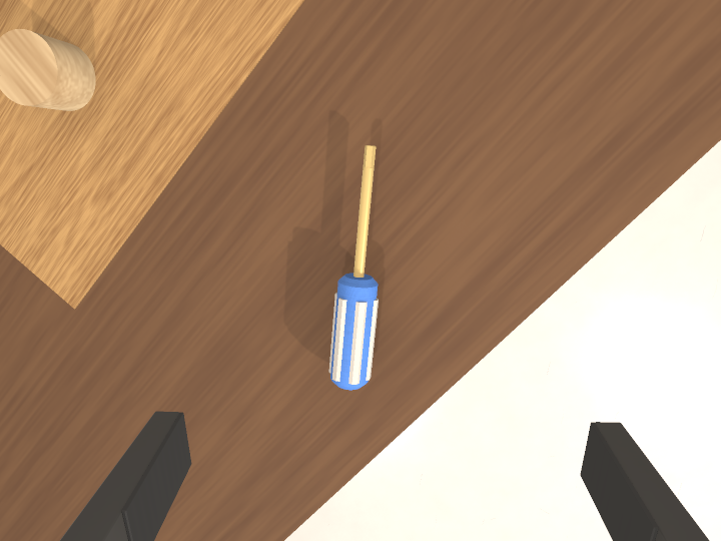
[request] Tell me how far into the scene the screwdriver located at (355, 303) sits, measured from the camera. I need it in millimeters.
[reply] 236 mm
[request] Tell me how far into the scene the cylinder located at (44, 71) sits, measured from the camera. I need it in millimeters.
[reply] 225 mm
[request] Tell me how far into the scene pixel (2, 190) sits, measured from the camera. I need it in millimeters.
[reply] 270 mm
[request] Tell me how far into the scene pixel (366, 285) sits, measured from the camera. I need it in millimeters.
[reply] 236 mm
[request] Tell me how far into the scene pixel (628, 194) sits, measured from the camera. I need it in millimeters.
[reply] 228 mm
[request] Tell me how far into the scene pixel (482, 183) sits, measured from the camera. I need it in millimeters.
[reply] 236 mm
